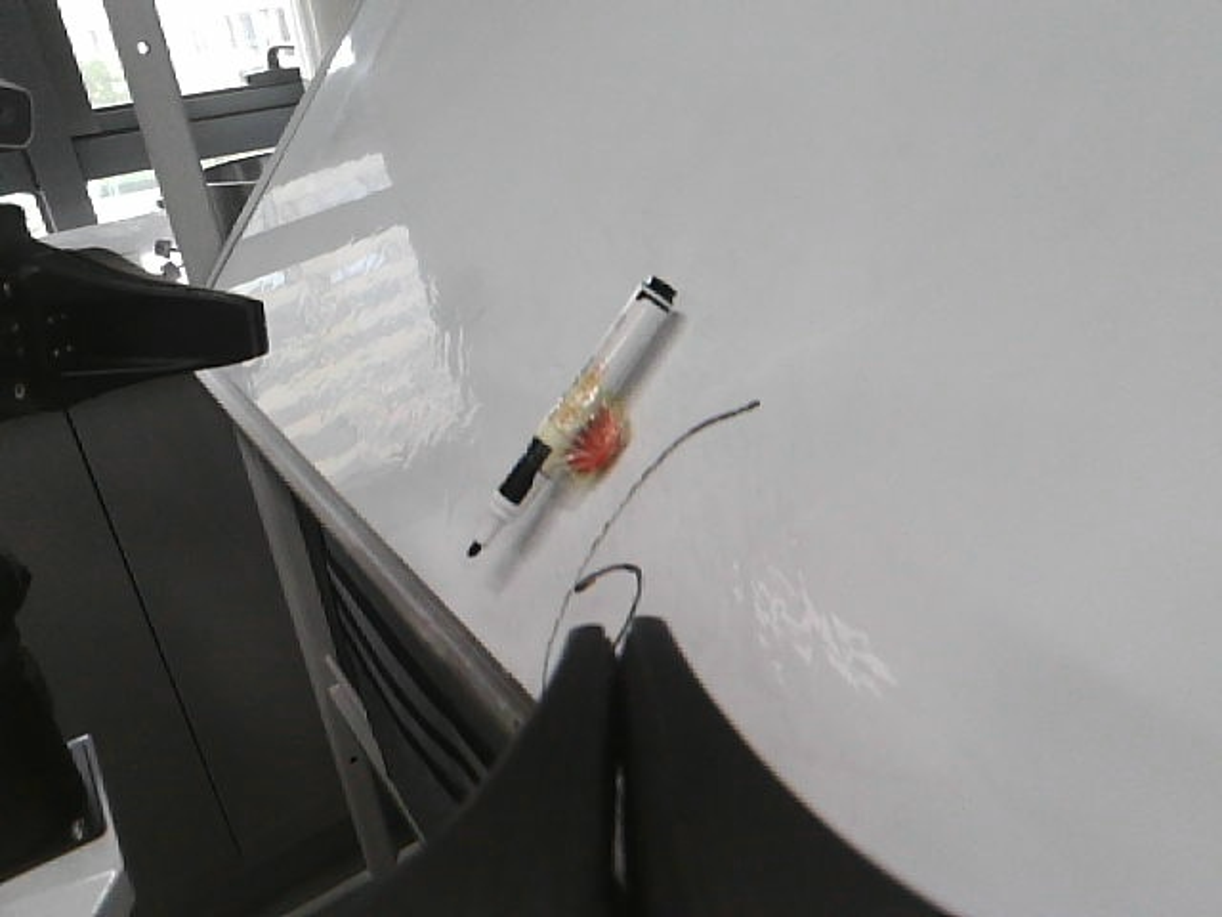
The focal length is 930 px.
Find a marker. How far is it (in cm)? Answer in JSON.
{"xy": [600, 381], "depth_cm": 37.7}
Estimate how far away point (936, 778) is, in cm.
25.1
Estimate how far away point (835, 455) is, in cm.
30.9
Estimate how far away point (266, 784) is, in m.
1.190
